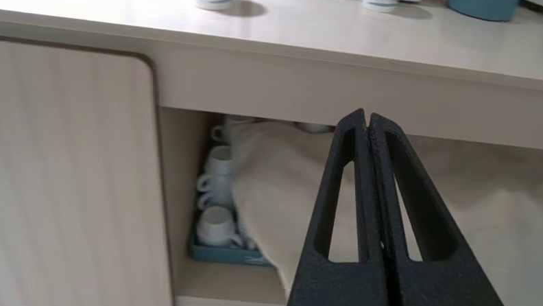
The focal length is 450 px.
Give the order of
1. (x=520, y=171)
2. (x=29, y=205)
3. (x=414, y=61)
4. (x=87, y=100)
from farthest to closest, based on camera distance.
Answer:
(x=520, y=171) → (x=29, y=205) → (x=87, y=100) → (x=414, y=61)

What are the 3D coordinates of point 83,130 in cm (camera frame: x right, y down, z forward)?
(-23.6, -3.0, 61.0)

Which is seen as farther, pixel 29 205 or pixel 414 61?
pixel 29 205

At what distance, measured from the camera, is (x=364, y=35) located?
0.579m

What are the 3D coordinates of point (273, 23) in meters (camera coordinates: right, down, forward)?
(0.004, -0.168, 0.583)

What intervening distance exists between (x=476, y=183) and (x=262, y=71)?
1.589 ft

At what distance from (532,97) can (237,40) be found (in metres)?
0.374

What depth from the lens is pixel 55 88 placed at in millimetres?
578

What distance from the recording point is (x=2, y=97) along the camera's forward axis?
1.946 ft

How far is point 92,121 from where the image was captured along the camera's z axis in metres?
0.601

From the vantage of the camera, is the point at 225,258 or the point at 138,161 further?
the point at 225,258

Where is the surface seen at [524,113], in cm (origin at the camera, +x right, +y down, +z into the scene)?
(32.9, -5.2, 54.8)

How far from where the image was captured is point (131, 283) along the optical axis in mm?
783

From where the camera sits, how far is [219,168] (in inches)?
34.34

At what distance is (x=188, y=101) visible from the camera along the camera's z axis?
59.0 centimetres

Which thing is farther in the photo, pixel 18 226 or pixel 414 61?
pixel 18 226

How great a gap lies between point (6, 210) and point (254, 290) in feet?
1.351

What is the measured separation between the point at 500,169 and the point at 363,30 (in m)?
0.436

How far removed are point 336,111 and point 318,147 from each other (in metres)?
0.297

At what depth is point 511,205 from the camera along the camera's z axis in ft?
2.539

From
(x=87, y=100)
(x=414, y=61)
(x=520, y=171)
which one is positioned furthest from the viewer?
(x=520, y=171)

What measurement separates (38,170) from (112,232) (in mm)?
137

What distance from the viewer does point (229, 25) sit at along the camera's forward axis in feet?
1.833
